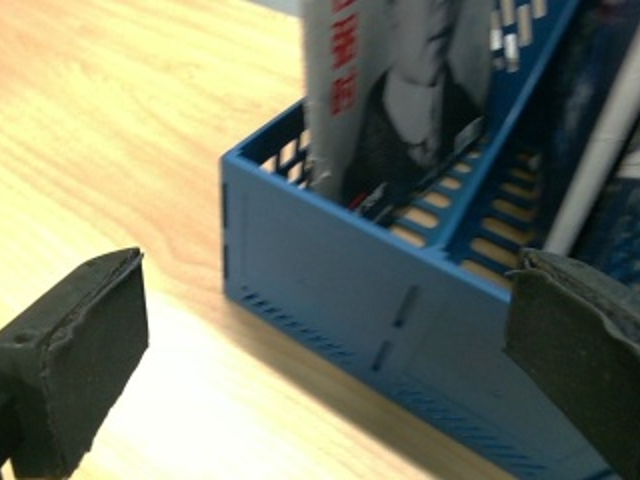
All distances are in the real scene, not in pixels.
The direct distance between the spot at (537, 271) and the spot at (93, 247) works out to 8.8 inches.
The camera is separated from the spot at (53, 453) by 2.3 inches.
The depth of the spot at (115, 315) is 3.0 inches.
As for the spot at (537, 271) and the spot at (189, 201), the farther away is the spot at (189, 201).
